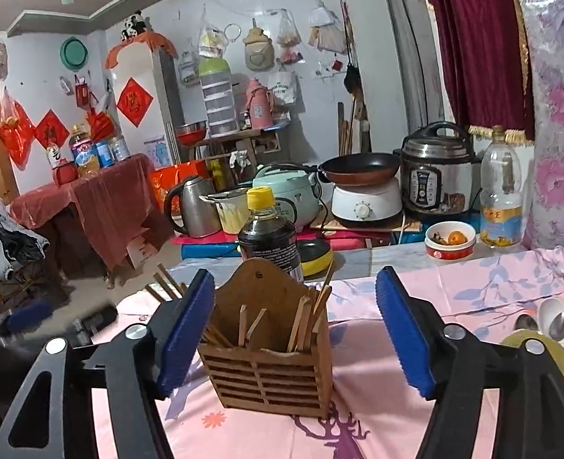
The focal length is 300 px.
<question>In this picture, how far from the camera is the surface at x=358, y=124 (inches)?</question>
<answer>84.0 in</answer>
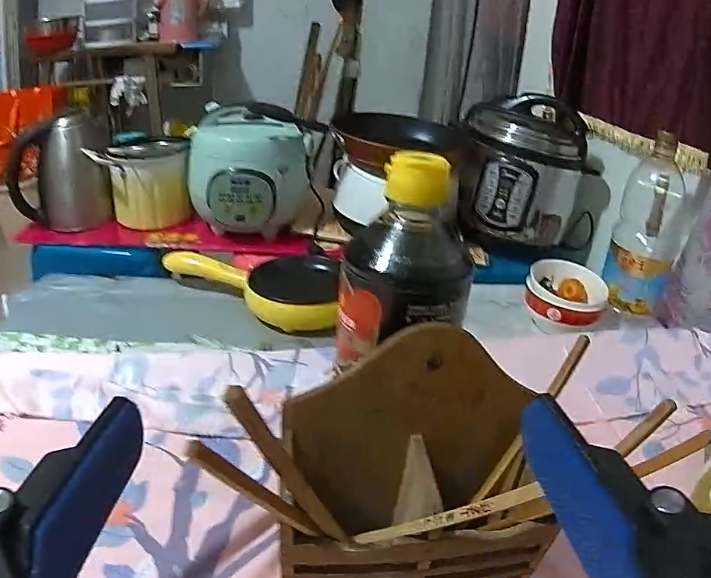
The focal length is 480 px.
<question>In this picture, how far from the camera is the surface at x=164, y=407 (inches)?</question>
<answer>16.1 in</answer>
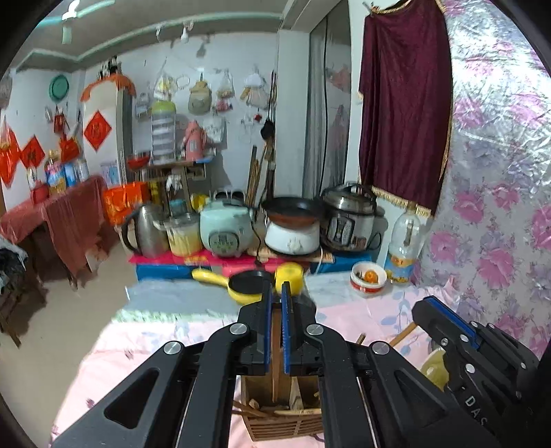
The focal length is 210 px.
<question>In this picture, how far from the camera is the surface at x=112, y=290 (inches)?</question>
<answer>46.6 in</answer>
